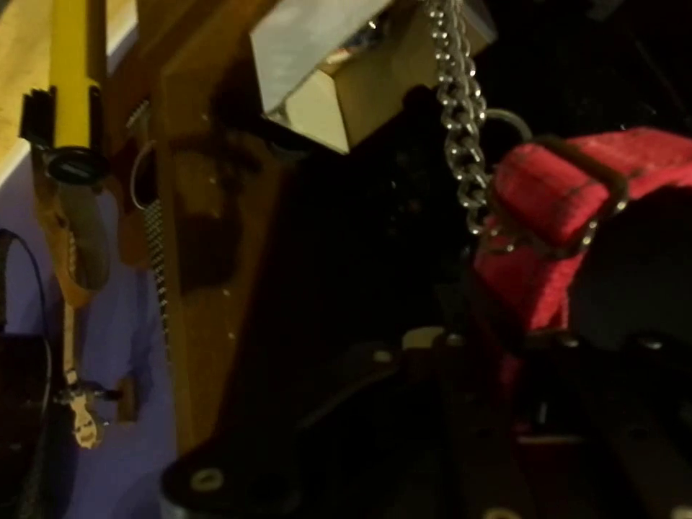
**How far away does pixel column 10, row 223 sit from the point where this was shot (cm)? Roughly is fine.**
199

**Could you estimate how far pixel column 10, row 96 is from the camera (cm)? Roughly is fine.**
182

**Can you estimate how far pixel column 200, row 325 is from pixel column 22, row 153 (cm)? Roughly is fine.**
212

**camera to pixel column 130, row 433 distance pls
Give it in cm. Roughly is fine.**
107

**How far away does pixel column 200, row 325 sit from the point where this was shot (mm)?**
347

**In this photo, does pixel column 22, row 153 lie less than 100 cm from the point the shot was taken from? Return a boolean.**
false

